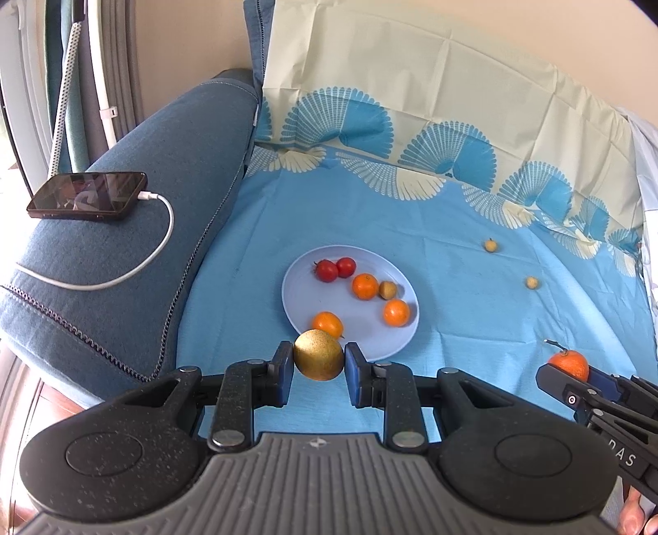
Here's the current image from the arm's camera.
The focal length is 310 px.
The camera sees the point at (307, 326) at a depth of 39.1 cm.
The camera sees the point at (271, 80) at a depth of 57.4 cm.
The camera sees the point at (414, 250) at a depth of 54.1 cm.
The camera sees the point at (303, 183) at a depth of 60.8 cm.
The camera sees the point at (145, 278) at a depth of 28.4 cm.
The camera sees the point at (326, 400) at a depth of 34.2 cm.
